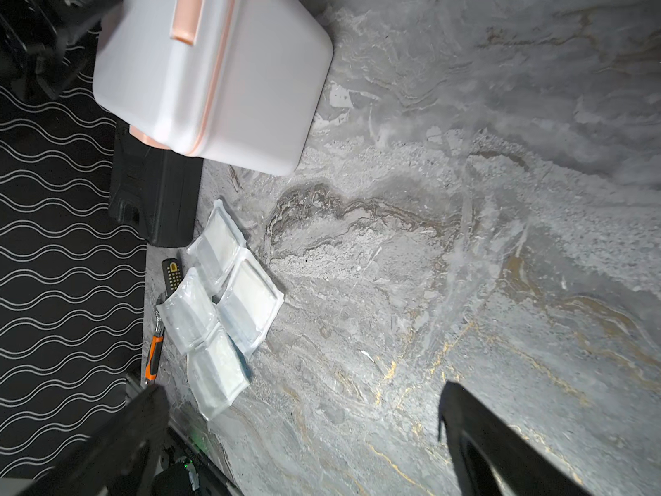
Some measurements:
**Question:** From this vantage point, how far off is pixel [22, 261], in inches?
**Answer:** 17.4 inches.

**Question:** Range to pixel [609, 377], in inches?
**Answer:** 7.3 inches.

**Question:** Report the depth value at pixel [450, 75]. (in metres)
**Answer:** 0.233 metres.

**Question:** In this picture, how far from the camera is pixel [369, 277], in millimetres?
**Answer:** 271 millimetres.

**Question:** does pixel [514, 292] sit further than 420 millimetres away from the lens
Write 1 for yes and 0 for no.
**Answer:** 0

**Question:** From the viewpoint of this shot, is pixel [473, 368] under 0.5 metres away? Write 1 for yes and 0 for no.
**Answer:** 1

